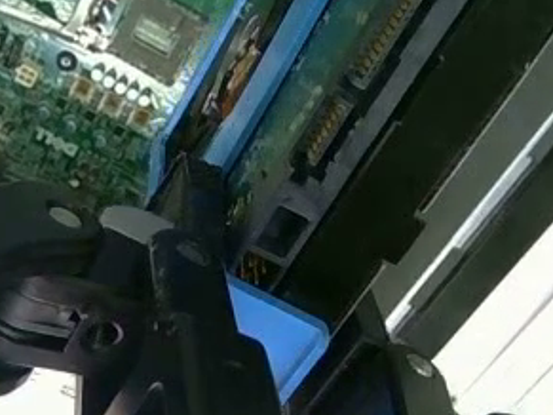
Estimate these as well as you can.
Input: What is the depth value of the spot at pixel <168, 99>? Answer in centimetres. Round it.
Output: About 44 cm.
Input: closer to camera: the spot at pixel <286, 366> or the spot at pixel <422, 301>?
Output: The spot at pixel <286, 366>.
Input: how far is the disk seen at <371, 39> from the spot at pixel <29, 341> in real life
Answer in centimetres. Round it.
Output: About 7 cm.
